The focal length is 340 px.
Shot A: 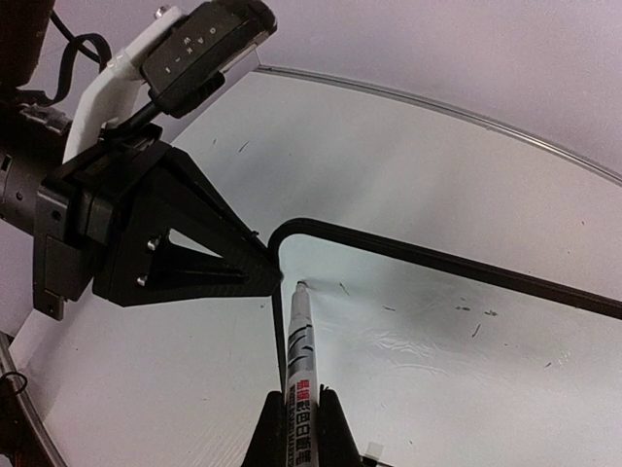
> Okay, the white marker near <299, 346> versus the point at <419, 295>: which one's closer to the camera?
The white marker near <299, 346>
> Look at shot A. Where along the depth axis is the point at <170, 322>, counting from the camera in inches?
14.4 in
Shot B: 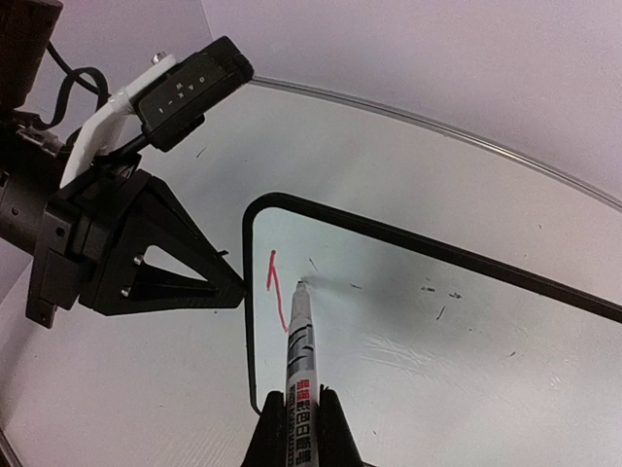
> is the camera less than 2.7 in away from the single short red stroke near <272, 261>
No
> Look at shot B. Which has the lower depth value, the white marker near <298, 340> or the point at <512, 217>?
The white marker near <298, 340>
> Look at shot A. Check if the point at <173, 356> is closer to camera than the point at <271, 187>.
Yes
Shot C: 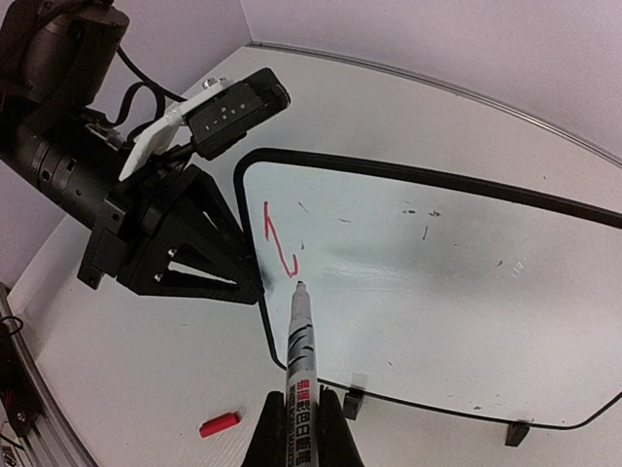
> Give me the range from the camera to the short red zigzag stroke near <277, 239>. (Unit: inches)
7.6 in
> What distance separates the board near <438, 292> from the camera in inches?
6.9 in
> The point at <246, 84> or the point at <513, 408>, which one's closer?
The point at <246, 84>
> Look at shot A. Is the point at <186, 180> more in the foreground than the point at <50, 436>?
Yes
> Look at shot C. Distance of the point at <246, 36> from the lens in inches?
27.1 in
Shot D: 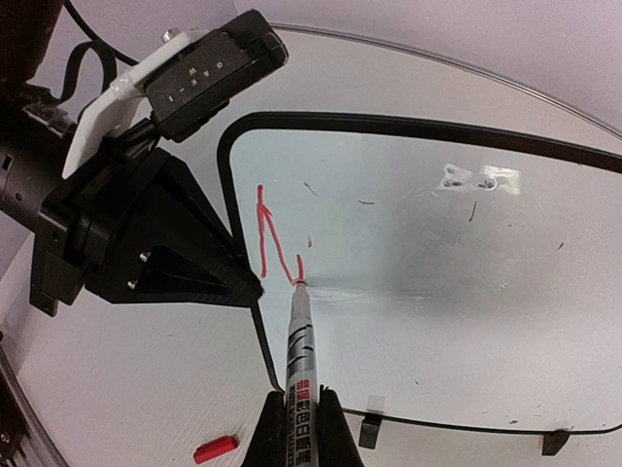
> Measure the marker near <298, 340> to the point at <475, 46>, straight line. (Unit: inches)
20.0 in
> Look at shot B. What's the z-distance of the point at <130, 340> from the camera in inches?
13.2 in
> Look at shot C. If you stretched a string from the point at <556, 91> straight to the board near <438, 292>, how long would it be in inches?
17.5 in
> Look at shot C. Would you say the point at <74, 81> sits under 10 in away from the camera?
Yes
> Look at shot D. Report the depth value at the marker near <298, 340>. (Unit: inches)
4.4 in
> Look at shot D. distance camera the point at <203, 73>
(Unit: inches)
3.7 in
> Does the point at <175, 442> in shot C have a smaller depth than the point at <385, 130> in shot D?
No
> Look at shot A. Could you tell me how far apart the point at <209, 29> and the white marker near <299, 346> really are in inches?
4.4 in
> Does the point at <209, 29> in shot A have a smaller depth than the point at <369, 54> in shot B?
Yes
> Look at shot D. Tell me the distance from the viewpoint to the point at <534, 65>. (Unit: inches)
14.3 in
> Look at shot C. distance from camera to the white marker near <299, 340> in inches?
4.4 in
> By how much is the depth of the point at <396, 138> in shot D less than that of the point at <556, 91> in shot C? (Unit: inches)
10.8 in
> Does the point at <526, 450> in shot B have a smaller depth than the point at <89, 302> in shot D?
Yes
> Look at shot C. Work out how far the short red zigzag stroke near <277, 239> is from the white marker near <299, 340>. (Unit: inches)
3.5 in
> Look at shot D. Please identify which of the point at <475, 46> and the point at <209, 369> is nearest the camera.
The point at <209, 369>
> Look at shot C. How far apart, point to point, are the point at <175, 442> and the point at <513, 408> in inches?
12.7 in
